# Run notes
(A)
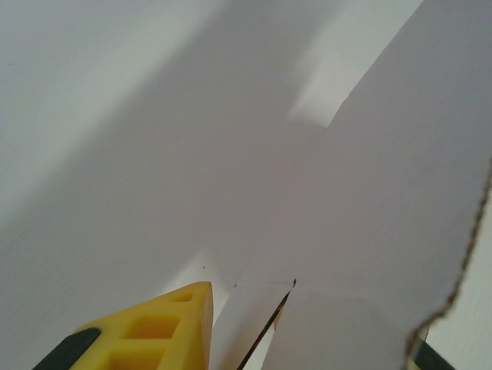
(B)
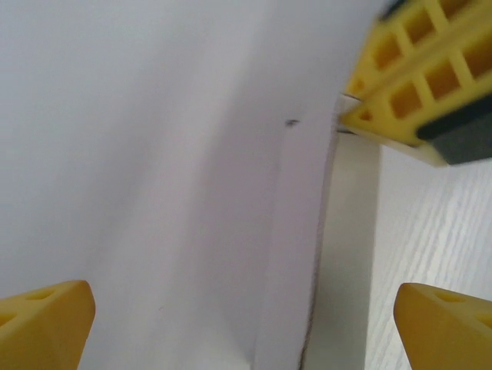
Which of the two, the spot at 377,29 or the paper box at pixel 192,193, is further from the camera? The paper box at pixel 192,193
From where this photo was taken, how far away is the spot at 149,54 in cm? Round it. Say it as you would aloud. Twenty-eight centimetres
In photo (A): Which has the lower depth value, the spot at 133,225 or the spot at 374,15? The spot at 133,225
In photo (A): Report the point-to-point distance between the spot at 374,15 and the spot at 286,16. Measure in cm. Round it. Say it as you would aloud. Ten centimetres
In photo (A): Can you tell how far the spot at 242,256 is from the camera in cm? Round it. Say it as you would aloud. Twenty-one centimetres
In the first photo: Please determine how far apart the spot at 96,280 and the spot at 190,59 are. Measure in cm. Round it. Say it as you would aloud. Nineteen centimetres
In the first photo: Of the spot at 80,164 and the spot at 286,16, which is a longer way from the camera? The spot at 286,16
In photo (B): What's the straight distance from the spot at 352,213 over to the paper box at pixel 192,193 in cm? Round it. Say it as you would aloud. Fifteen centimetres
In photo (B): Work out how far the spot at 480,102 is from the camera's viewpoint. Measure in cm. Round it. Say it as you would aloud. Eight centimetres
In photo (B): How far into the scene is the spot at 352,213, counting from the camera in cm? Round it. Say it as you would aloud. Fourteen centimetres
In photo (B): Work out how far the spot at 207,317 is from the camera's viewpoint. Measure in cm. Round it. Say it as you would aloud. Twenty-three centimetres
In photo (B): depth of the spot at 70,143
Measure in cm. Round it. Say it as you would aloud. Twenty-seven centimetres
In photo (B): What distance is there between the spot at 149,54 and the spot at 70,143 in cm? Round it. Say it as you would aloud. Eleven centimetres
